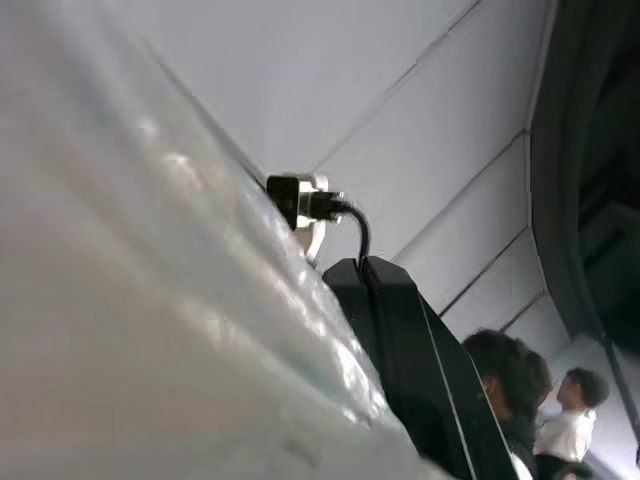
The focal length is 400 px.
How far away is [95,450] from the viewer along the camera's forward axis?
68 mm

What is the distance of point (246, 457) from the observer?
0.214ft

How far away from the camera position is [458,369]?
6.6 centimetres

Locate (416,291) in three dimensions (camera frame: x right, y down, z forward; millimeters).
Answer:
(19, 10, 81)

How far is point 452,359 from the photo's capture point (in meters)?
0.067

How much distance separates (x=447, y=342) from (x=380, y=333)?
12mm

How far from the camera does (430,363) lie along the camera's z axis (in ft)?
0.216

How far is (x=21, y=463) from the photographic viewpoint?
0.225 ft

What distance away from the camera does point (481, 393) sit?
66mm

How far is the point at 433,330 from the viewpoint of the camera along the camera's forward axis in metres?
0.071

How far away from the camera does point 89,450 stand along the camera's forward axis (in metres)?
0.068

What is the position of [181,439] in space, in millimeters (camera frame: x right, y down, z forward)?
(-24, 34, 68)

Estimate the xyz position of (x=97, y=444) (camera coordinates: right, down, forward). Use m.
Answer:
(-0.039, 0.036, 0.068)
